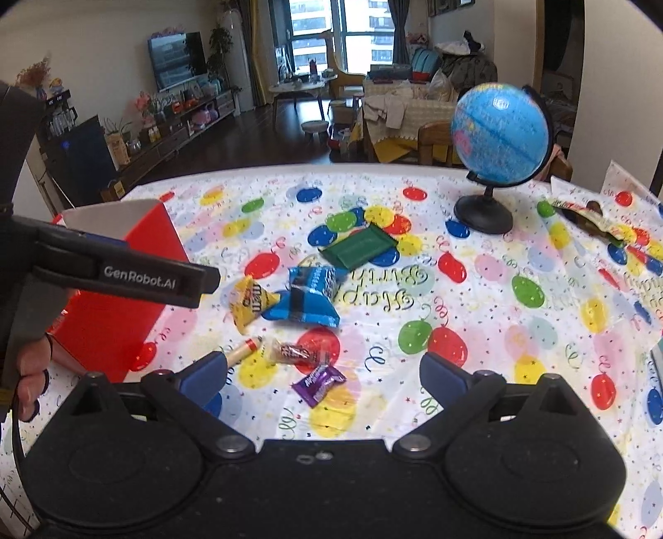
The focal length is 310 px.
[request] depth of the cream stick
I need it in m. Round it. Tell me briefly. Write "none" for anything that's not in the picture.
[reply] About 0.3 m.
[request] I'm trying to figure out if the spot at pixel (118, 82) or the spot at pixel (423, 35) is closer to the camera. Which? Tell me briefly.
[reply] the spot at pixel (118, 82)
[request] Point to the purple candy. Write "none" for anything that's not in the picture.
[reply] (318, 383)
